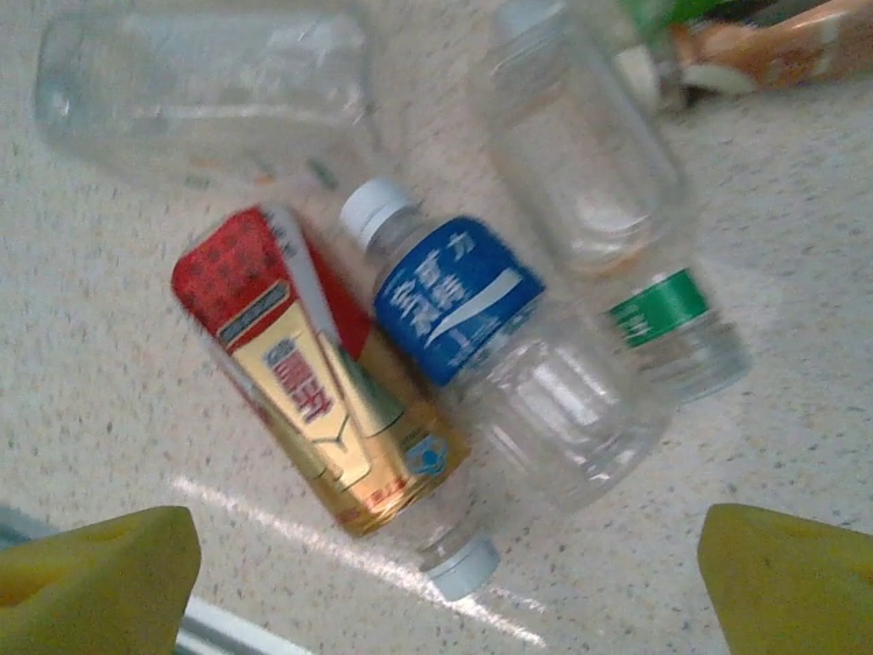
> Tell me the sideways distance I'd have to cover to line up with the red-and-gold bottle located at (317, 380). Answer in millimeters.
49 mm left
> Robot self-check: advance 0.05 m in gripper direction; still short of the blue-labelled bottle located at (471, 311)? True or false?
true
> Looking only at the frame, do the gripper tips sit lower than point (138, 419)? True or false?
true
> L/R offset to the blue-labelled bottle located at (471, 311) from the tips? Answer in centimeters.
1.0 cm right
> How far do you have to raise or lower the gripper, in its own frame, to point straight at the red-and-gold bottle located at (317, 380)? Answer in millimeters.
36 mm down
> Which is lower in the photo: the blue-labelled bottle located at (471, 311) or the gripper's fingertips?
the gripper's fingertips
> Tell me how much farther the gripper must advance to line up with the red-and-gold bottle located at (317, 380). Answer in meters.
approx. 0.109 m
